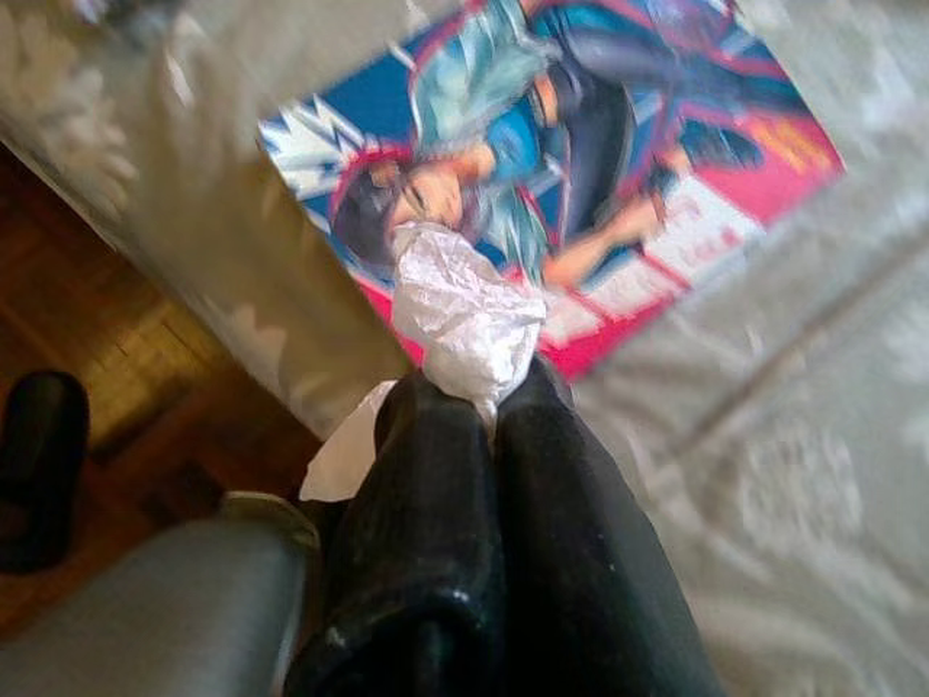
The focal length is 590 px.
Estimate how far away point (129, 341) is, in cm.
70.7
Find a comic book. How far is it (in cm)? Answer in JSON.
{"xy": [607, 144], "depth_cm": 23.0}
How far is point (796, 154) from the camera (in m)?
0.247
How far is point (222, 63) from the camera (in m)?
0.214
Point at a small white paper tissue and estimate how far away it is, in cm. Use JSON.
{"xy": [475, 323], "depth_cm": 7.9}
